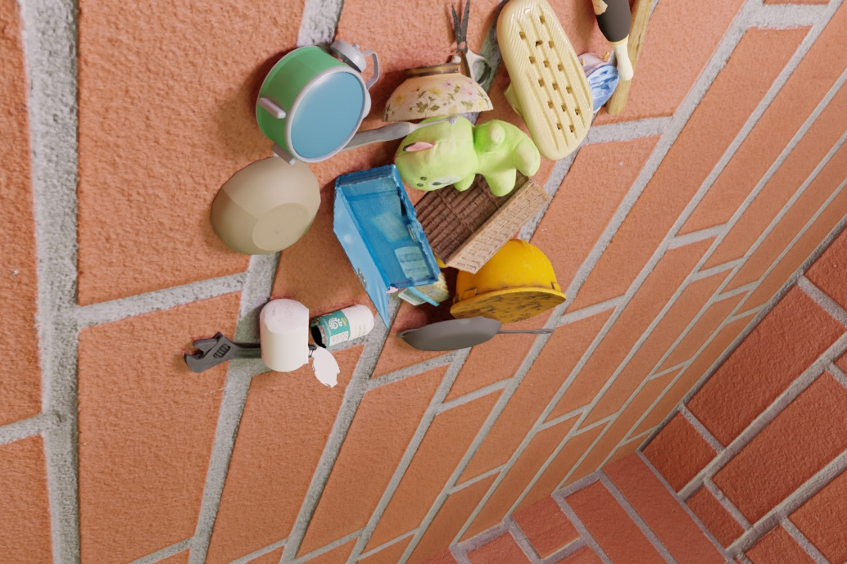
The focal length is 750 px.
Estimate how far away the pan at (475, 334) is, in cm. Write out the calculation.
Edges: (421, 349), (551, 328)
Real span ≈ 26.1 cm
Apparent span = √((551 − 421)² + (349 − 328)²) = 132 px
Depth = focal length × real span / apparent span = 750 × 26.1 / 132 = 148.3 cm
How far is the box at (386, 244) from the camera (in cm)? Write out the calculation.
Edges: (394, 165), (385, 324)
Real span ≈ 22.8 cm
Apparent span = √((394 − 385)² + (324 − 165)²) = 159 px
Depth = focal length × real span / apparent span = 750 × 22.8 / 159 = 107.5 cm
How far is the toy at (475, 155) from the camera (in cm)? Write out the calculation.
Edges: (395, 151), (540, 162)
Real span ≈ 20.2 cm
Apparent span = √((540 − 395)² + (162 − 151)²) = 145 px
Depth = focal length × real span / apparent span = 750 × 20.2 / 145 = 104.5 cm
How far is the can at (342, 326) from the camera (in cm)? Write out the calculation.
Edges: (312, 335), (373, 315)
Real span ≈ 10.9 cm
Apparent span = √((373 − 312)² + (335 − 315)²) = 64 px
Depth = focal length × real span / apparent span = 750 × 10.9 / 64 = 127.7 cm
